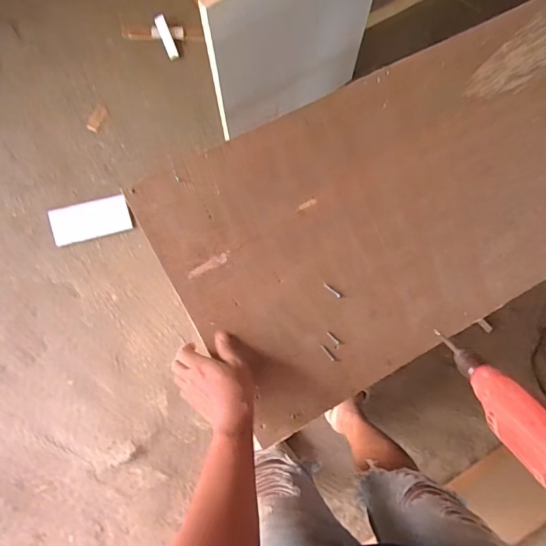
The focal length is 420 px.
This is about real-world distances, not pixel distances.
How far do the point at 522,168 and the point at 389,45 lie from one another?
0.91 m

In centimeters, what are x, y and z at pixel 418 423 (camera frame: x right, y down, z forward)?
(47.3, 48.6, 134.9)

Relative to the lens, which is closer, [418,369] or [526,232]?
[526,232]

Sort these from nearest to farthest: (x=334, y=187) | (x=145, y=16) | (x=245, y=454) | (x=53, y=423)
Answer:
(x=245, y=454) → (x=334, y=187) → (x=53, y=423) → (x=145, y=16)

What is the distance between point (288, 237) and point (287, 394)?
26.0 centimetres

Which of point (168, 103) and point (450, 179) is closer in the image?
point (450, 179)

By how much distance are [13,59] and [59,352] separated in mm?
881

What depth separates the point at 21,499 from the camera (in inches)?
46.54

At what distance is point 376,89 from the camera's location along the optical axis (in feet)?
2.41

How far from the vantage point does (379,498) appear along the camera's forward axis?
77.6 cm

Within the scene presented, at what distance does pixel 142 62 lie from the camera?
1.30 metres

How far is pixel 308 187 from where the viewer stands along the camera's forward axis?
701 millimetres

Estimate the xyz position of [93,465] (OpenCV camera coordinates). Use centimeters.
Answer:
(-51.5, 55.4, 119.8)

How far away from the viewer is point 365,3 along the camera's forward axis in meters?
1.05

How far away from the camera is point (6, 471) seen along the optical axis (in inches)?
46.26

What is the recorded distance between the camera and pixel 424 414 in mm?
1347

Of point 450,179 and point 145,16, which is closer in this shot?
point 450,179

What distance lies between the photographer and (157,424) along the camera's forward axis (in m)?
1.20

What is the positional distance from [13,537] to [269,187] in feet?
4.09

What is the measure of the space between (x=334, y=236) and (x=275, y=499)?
1.370ft

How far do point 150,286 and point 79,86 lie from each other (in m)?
0.64

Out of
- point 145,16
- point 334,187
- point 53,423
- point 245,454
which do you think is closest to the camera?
point 245,454

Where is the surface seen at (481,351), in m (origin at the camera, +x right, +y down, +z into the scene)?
(0.698, 0.264, 1.395)
